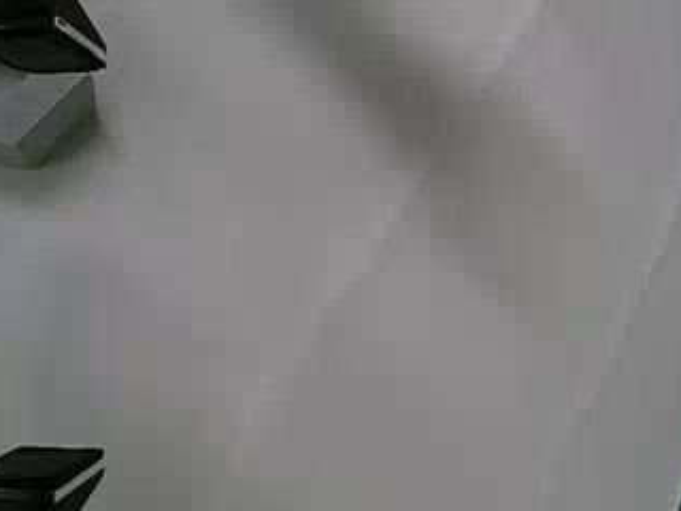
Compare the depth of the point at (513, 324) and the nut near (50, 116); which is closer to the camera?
The nut near (50, 116).
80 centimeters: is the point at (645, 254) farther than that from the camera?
No.
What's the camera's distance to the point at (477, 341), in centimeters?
Roughly 39.0 centimeters.
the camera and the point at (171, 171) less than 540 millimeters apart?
Yes.
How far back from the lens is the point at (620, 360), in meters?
Roughly 0.469 meters.
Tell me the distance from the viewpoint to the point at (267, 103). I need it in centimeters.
Roughly 33.1 centimeters.
